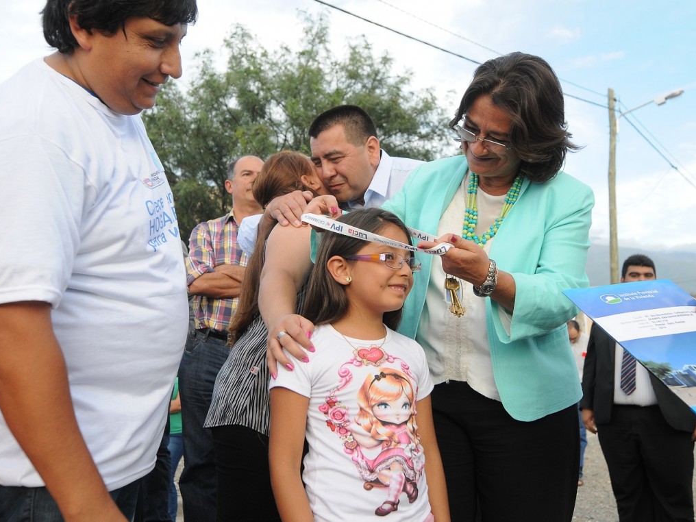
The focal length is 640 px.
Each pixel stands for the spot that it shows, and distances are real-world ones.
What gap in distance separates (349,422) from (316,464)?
17 centimetres

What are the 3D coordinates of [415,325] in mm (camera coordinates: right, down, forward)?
(257, 244, 2450)

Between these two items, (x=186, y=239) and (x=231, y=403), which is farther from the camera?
(x=186, y=239)

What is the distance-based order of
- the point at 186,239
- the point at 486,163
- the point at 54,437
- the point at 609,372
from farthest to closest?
the point at 186,239, the point at 609,372, the point at 486,163, the point at 54,437

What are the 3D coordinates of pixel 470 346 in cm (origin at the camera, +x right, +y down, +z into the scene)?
(46, 32, 240)

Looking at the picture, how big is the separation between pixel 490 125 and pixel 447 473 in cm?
132

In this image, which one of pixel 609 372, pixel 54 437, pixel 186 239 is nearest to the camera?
pixel 54 437

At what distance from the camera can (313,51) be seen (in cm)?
1886

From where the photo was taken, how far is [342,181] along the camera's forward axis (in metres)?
3.60

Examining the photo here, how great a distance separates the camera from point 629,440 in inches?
193

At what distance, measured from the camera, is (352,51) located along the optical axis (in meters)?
18.8

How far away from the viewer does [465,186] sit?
2644 mm

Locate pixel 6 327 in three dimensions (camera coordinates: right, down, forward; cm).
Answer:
(-64, 13, 122)

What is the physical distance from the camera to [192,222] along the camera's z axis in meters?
17.7

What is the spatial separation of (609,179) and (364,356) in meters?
17.7

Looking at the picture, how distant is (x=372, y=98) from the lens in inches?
691

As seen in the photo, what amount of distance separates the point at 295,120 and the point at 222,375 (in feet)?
49.6

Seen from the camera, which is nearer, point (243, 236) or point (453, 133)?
point (453, 133)

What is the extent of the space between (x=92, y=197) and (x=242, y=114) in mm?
17410

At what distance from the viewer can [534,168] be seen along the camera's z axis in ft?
8.14

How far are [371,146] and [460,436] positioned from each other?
1.89m

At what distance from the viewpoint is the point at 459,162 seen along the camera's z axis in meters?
2.71

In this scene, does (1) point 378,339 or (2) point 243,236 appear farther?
(2) point 243,236
